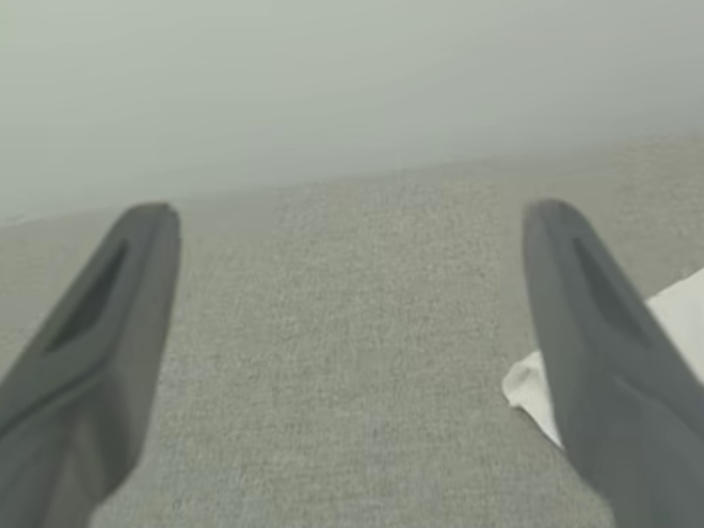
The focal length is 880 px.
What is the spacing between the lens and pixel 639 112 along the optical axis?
60.3cm

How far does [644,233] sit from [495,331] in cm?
8.3

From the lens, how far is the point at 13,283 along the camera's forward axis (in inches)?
16.30

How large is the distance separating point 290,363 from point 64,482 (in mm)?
240

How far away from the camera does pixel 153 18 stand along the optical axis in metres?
0.585

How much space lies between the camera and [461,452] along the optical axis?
0.868 feet

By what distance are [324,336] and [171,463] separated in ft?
0.232

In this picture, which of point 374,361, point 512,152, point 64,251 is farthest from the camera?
point 512,152

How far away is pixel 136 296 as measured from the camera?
0.288 ft

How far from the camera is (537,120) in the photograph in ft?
2.005

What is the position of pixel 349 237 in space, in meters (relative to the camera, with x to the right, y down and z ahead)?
(-0.002, -0.013, 0.383)

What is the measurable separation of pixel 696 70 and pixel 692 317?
0.357 meters

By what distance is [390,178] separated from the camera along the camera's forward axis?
426mm

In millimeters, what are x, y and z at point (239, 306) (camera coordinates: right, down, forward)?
(-46, 16, 352)

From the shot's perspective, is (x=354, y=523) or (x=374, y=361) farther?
(x=374, y=361)

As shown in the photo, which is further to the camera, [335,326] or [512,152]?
[512,152]

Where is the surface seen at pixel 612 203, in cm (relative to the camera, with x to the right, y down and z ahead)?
(11.1, -2.6, 36.7)

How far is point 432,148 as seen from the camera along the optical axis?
62.9cm

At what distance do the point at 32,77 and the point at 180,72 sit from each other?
108mm

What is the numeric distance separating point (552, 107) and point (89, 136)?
13.32 inches

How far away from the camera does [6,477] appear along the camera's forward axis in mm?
72

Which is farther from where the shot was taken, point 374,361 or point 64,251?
point 64,251

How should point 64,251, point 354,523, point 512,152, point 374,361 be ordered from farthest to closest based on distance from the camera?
point 512,152, point 64,251, point 374,361, point 354,523
